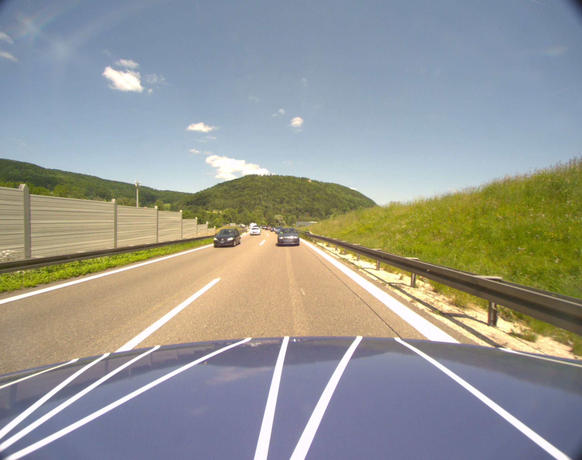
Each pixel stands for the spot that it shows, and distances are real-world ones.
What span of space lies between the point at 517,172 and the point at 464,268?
931cm

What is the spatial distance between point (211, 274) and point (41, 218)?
7.07 meters

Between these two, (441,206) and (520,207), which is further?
(441,206)

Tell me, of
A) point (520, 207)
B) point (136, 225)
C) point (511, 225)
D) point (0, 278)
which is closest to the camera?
point (0, 278)

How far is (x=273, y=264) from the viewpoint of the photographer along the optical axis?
31.1 feet

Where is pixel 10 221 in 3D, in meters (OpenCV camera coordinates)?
(-9.59, -0.28, 7.18)

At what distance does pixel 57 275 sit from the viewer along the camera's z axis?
6.76m

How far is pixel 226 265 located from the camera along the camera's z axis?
31.2 ft

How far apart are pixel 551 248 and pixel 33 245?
16.6 m

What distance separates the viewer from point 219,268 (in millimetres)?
8834

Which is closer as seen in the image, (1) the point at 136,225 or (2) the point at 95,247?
(2) the point at 95,247

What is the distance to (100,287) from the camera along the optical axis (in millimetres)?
6261

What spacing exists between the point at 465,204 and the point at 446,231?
286cm

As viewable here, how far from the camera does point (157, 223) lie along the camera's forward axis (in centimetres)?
1569

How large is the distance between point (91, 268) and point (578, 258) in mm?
14347

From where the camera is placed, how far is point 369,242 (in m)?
13.3

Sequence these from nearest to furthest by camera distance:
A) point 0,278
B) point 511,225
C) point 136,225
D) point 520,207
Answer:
point 0,278 → point 511,225 → point 520,207 → point 136,225

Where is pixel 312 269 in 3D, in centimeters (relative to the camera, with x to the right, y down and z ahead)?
(79, 147, 805)

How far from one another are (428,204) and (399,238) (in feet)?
19.5

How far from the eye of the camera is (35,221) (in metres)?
7.90

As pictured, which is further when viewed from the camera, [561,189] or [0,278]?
[561,189]

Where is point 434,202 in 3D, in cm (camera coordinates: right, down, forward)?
(991, -187, 1506)

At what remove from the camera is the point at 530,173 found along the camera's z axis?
1011cm
